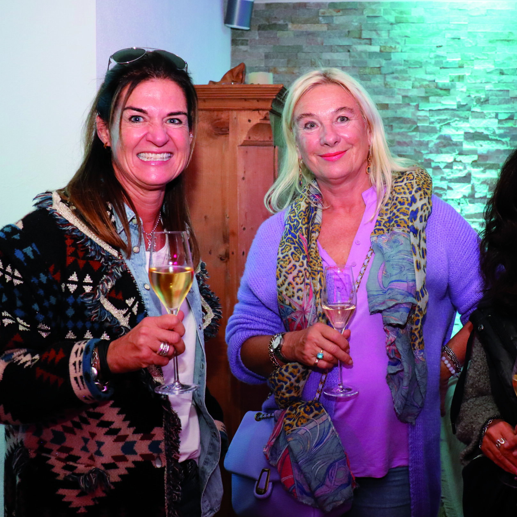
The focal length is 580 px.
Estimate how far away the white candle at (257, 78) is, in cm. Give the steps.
Opposite edges: (246, 77), (272, 78)
Actual span: about 14.6 cm
Span in the image = sqrt((272 - 246)^2 + (78 - 77)^2) = 26 px
Depth = focal length * actual span / span in the image = 580 * 14.6 / 26 = 325.7 cm
